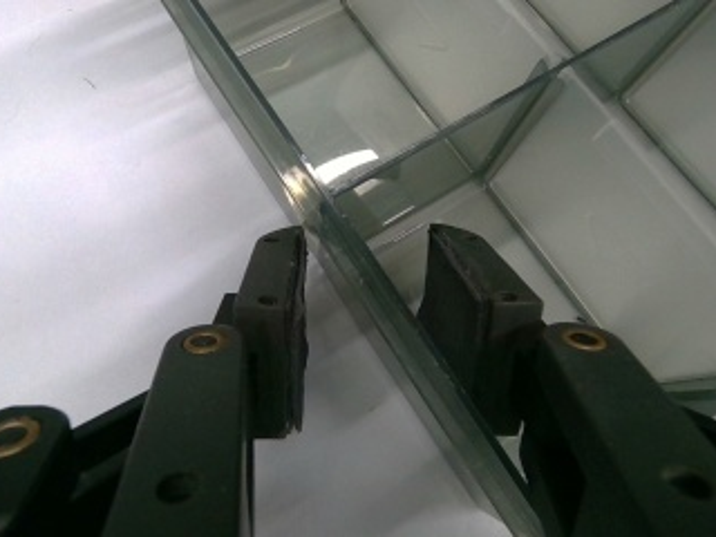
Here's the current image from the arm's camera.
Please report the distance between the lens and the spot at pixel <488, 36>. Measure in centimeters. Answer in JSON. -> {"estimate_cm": 11.2}
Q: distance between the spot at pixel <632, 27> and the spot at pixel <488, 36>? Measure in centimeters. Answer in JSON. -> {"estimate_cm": 3.0}
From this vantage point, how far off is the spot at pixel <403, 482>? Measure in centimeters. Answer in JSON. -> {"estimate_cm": 10.2}
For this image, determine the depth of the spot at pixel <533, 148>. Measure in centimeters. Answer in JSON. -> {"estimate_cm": 10.2}
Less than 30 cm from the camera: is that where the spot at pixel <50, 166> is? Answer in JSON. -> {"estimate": true}
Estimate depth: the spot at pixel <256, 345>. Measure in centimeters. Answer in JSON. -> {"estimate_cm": 7.2}
